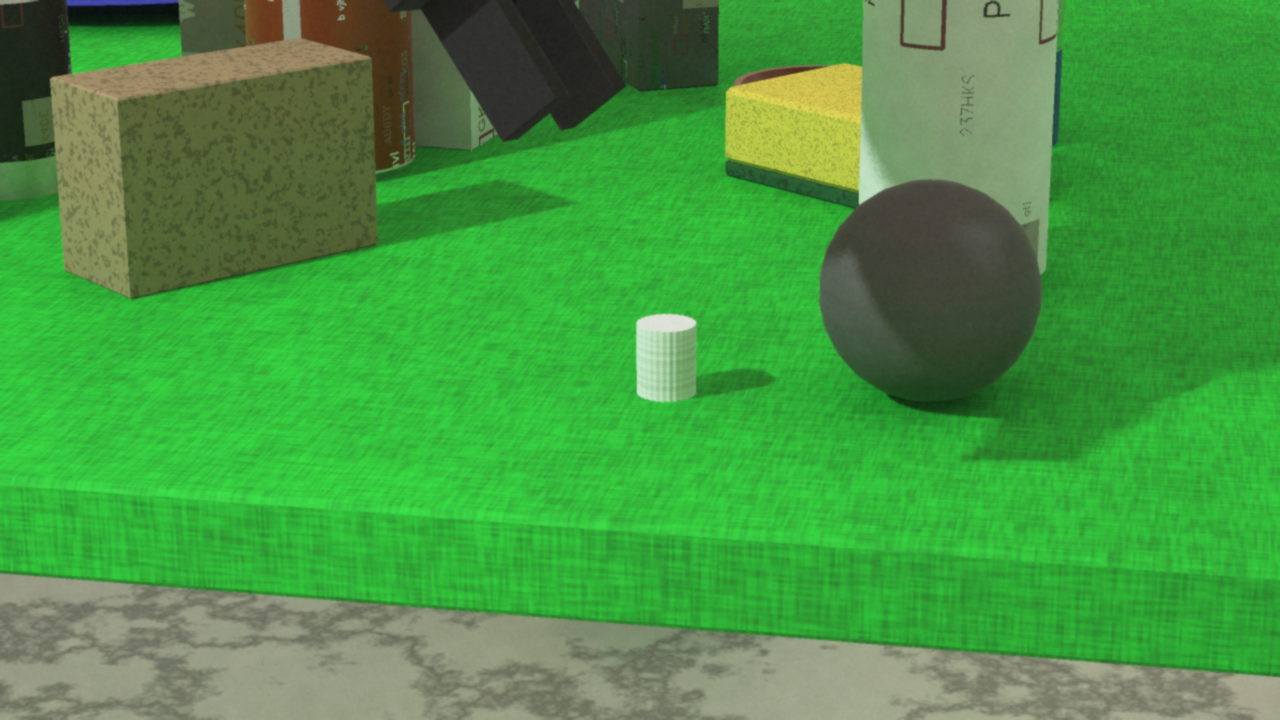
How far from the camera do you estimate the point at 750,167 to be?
1.046 meters

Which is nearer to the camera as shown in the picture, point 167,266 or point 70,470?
point 70,470

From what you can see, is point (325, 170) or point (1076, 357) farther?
point (325, 170)

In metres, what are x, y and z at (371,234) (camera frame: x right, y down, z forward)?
(-0.098, -0.046, 0.959)

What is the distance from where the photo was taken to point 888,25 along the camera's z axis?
0.871 m

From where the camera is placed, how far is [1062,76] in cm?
123.3

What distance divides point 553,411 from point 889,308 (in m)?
0.106

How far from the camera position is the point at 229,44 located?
1.119 metres

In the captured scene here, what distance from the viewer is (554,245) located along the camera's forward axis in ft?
3.154

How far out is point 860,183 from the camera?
0.905 meters

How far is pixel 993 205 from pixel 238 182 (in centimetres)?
28.1

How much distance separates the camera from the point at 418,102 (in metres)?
1.098

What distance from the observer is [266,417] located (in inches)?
30.89

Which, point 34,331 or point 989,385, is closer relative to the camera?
point 989,385

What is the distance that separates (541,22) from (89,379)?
217 mm

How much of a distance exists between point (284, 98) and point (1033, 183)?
26.1 cm

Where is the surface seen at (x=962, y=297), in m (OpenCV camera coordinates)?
(0.093, -0.018, 0.758)
